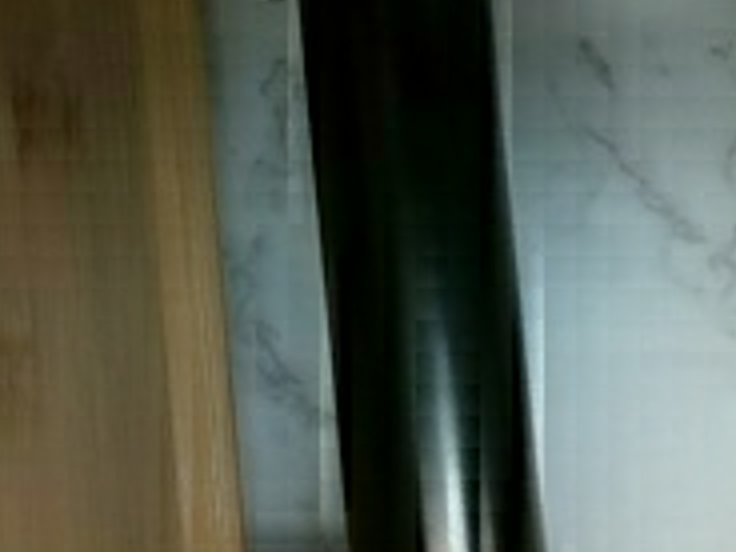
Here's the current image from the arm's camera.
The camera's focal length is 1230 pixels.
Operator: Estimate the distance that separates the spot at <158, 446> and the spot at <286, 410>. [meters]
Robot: 0.038m
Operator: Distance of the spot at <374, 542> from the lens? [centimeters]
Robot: 12.9cm
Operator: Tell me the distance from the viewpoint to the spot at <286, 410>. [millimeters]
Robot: 221mm
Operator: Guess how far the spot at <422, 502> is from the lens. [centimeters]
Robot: 12.8cm
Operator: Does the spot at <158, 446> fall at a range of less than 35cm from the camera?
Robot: Yes
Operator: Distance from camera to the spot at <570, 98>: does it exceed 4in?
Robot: Yes
